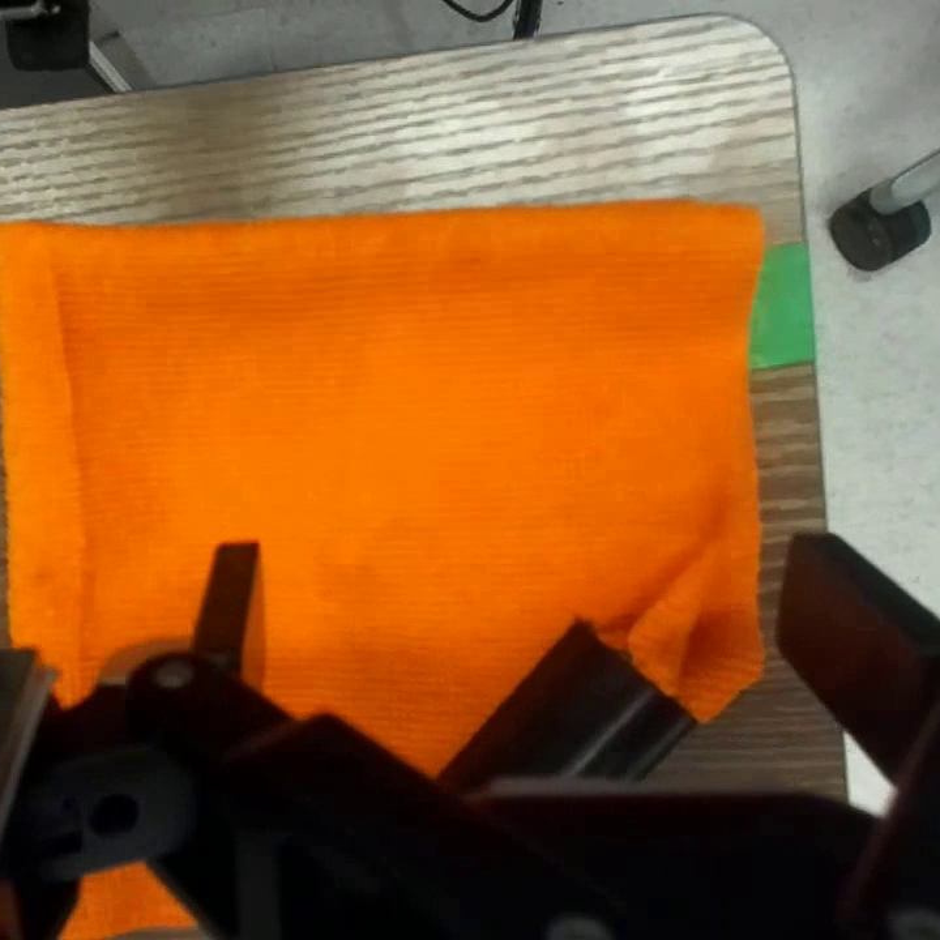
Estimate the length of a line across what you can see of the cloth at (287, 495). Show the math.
Real size ≈ 15.5 cm
Edges: (7, 505), (755, 480)
Apparent size = √((755 − 7)² + (505 − 480)²) = 748 px
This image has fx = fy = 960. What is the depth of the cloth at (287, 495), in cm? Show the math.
Depth = focal length × real size / apparent size = 960 × 15.5 / 748 = 19.9 cm
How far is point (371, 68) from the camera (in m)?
0.20
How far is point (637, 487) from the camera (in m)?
0.20
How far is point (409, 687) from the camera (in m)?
0.21
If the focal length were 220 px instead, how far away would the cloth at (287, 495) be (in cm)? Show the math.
Depth = focal length × real size / apparent size = 220 × 15.5 / 748 = 4.6 cm
